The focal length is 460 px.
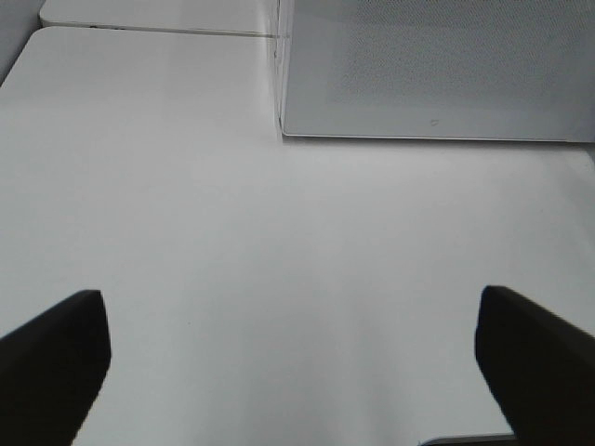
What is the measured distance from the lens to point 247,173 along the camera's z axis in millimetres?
496

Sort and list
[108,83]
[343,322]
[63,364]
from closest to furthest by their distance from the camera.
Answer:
[63,364] → [343,322] → [108,83]

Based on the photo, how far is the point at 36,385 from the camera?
0.09 m

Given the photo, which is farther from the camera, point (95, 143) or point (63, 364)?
point (95, 143)

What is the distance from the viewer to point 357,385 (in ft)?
1.17

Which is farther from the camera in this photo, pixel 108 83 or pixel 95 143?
pixel 108 83

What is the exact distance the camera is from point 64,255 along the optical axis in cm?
41.6

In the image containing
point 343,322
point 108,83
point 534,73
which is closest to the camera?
point 343,322

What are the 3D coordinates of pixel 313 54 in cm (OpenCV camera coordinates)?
(1.7, -13.8, 42.6)

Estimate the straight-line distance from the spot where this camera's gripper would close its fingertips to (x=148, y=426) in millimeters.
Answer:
265

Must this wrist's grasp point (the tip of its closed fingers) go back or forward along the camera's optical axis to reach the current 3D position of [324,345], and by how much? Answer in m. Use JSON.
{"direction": "forward", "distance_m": 0.254}

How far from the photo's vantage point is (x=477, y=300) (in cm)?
40.9

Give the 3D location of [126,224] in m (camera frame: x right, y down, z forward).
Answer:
(-0.162, 0.021, 0.442)

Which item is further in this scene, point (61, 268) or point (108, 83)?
point (108, 83)

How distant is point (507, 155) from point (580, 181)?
80mm

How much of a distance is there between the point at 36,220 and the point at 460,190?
16.86 inches

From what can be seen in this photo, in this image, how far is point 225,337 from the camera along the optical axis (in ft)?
1.23

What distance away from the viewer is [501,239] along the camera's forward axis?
0.46m

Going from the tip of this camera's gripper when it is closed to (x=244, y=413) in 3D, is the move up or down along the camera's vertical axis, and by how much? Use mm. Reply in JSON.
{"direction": "down", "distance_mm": 122}

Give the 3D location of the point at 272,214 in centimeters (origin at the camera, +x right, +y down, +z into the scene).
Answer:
(-2.3, 1.1, 46.1)

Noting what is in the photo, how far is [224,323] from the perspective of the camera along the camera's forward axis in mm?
382

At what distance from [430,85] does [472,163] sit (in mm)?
114

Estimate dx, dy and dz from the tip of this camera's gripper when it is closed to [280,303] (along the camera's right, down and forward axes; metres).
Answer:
(-0.013, 0.055, 0.276)

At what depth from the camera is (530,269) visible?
433mm

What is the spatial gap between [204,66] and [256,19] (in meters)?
0.14

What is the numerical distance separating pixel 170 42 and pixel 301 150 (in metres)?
0.28

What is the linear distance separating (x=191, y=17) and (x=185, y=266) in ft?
1.47
